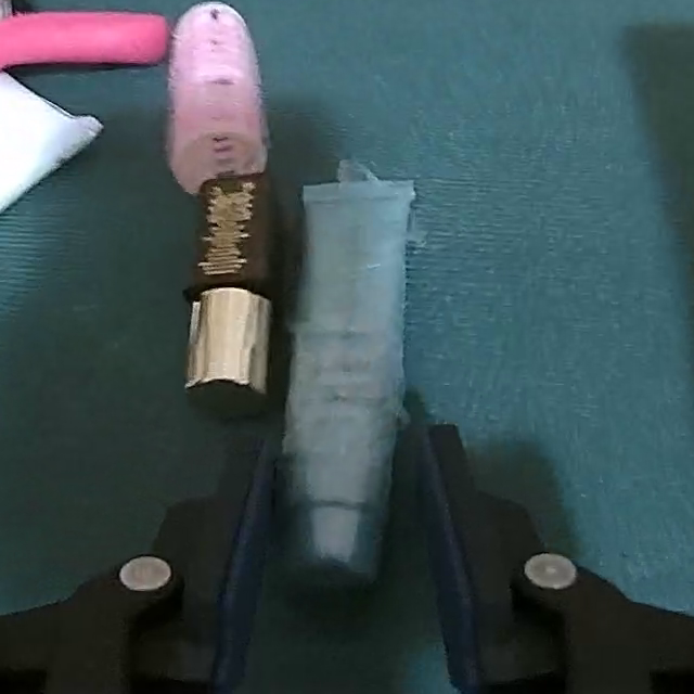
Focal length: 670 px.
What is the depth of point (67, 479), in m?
0.14
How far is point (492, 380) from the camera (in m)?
0.14
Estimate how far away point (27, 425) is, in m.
0.15
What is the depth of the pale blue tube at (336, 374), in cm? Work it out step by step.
Real size ≈ 2.2 cm
Edges: (292, 371), (404, 379)
Size in pixels = √((404 - 292)² + (379 - 371)²) = 112 px
Distance = focal length · real size / size in pixels = 670 · 2.2 / 112 = 13.2 cm
